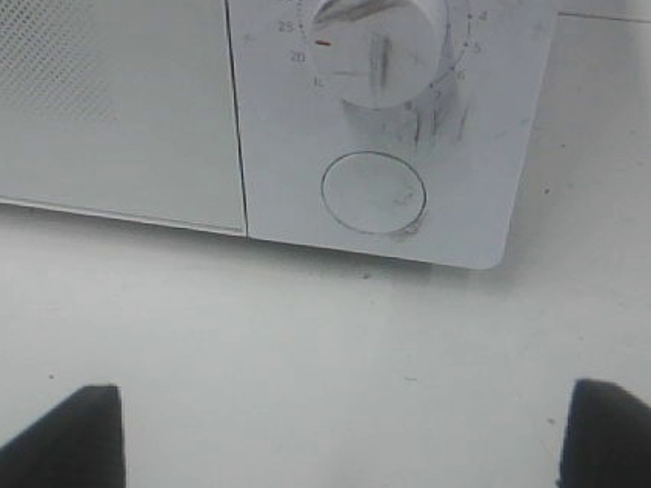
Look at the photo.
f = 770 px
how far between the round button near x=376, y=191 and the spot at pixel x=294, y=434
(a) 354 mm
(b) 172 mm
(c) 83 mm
(c) 83 mm
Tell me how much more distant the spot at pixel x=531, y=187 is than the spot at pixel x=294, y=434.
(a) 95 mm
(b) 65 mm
(a) 95 mm
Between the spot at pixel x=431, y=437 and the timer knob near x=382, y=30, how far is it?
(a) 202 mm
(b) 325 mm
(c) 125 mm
(c) 125 mm
